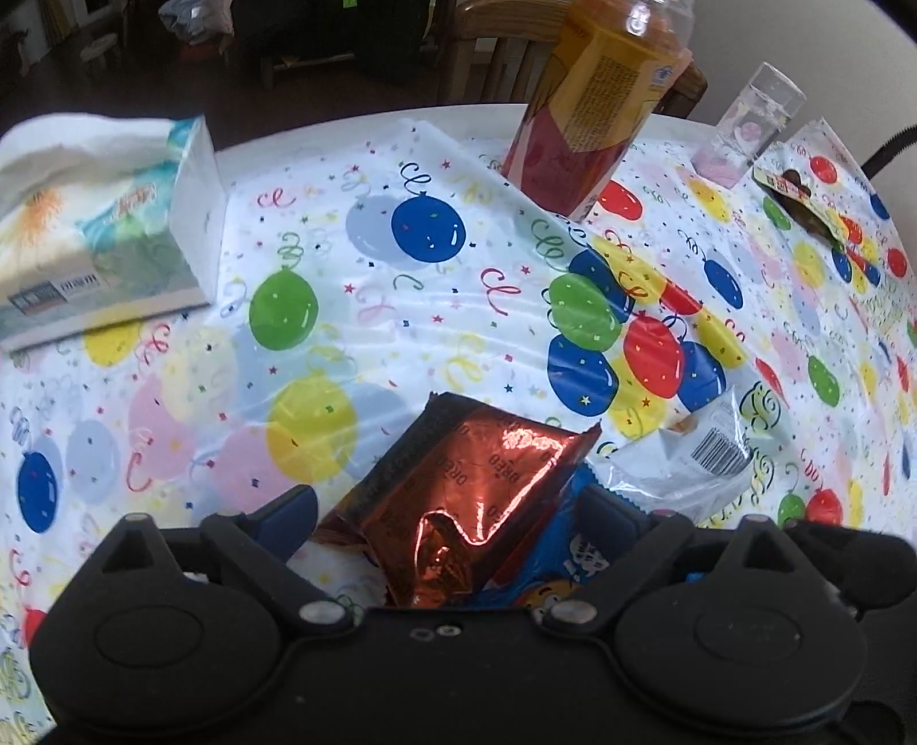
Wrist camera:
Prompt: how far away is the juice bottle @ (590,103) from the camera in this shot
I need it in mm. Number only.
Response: 175

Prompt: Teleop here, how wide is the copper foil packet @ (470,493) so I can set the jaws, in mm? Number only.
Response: 73

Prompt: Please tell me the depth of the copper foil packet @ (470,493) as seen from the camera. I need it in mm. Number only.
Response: 134

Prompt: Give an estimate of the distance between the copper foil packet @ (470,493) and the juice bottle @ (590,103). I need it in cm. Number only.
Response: 19.6

